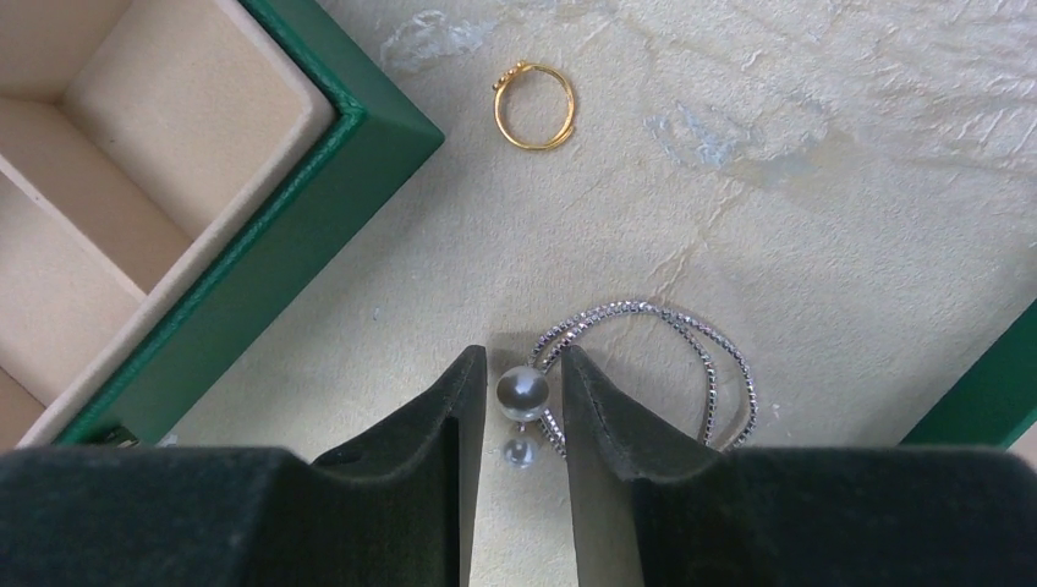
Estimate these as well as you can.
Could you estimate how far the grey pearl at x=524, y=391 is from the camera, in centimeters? 15.0 cm.
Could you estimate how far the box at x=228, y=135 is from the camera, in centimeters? 14.6 cm.
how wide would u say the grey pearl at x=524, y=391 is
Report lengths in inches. 0.6 in.
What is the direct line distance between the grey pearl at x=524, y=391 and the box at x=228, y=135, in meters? 0.109 m.
